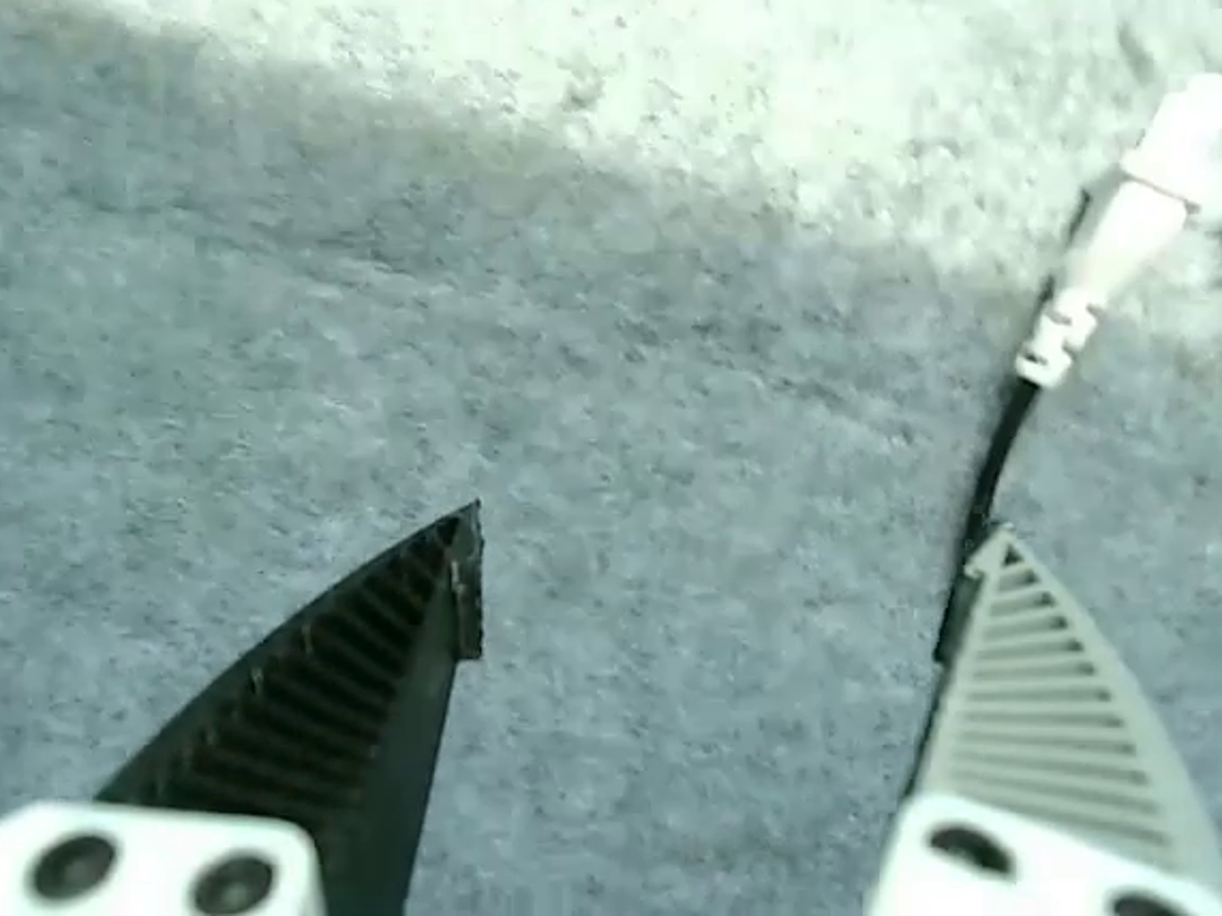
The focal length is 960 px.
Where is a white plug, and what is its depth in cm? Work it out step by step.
Location: (1163, 182)
Opposite edges: (1090, 203), (1156, 253)
Span in the image = sqrt((1156 - 1090)^2 + (253 - 203)^2) = 83 px
Actual span: about 1.5 cm
Distance = focal length * actual span / span in the image = 960 * 1.5 / 83 = 17.3 cm
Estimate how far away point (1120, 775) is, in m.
0.085
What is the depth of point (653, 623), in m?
0.182
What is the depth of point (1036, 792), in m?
0.083
